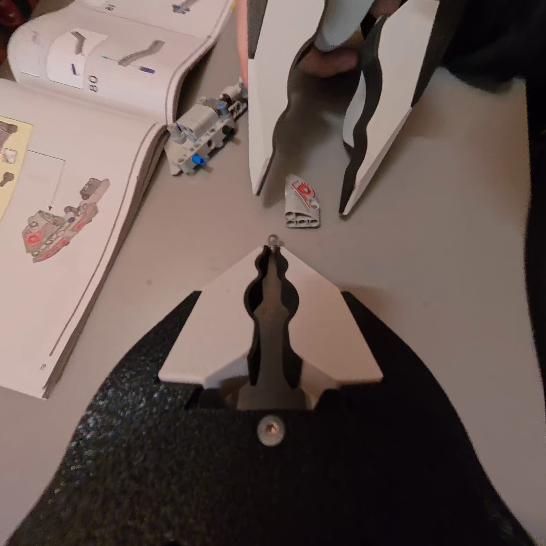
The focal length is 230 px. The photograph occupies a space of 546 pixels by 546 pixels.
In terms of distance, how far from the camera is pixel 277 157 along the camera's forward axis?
6.96 inches

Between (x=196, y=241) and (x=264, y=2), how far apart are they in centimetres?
12.4

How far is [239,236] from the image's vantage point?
0.530ft

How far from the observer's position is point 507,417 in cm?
14.1

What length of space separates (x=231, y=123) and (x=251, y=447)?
0.632ft

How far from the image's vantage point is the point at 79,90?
172mm

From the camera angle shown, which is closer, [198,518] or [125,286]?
[198,518]

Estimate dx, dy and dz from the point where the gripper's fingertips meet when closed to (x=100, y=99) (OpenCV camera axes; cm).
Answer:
(-13.0, -11.7, 2.0)

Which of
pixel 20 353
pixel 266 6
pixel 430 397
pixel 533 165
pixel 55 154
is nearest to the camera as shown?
pixel 430 397

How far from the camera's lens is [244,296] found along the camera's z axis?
0.308ft

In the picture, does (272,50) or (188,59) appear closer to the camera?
(272,50)

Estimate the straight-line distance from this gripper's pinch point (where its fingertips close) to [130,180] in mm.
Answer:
108

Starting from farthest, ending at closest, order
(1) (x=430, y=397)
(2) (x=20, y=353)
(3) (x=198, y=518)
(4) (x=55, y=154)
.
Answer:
(4) (x=55, y=154), (2) (x=20, y=353), (1) (x=430, y=397), (3) (x=198, y=518)

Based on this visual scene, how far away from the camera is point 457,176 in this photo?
17.9 cm

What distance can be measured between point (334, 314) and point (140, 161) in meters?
0.161

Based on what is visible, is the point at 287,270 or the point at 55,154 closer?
the point at 287,270

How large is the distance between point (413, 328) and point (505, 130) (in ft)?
0.620

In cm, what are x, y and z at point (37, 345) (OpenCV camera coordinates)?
(-14.1, 4.4, 13.7)

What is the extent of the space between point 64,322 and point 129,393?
0.121 meters

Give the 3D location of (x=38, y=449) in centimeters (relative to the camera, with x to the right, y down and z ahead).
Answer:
(-13.1, 9.9, 12.8)

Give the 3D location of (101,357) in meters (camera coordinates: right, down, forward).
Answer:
(-0.105, 0.052, 0.140)

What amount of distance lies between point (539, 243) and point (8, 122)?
15.14 inches

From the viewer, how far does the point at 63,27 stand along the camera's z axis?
17.6 centimetres

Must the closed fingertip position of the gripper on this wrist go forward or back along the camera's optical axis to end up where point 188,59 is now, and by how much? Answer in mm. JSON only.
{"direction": "forward", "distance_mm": 24}

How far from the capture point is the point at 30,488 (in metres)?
0.124

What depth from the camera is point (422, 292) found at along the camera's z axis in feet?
0.517

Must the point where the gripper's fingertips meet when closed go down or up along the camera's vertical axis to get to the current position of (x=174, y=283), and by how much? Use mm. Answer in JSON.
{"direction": "down", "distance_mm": 22}
